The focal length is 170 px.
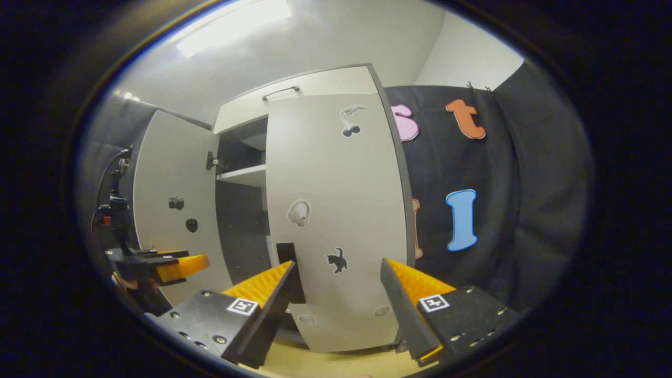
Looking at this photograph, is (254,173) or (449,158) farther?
(449,158)

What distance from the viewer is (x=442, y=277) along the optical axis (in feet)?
1.99

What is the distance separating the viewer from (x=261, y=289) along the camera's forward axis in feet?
0.30

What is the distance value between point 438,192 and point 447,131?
0.34m

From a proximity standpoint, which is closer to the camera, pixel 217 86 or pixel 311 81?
pixel 311 81

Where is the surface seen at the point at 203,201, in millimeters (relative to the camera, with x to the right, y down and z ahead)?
(-359, 28, 349)

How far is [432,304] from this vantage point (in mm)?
61

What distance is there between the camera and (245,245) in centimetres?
50.6

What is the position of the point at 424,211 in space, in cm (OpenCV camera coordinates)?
(38.0, 9.4, 66.2)

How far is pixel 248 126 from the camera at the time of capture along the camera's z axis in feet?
1.37

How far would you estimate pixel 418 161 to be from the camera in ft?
2.24

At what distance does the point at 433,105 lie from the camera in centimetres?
65.8

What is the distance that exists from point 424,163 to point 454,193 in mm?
205

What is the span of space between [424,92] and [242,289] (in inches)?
42.13

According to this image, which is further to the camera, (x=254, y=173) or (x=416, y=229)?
(x=416, y=229)

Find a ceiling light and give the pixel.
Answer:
[233, 26]

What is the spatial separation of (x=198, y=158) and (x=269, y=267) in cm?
55.4

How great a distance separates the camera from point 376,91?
1.121 ft
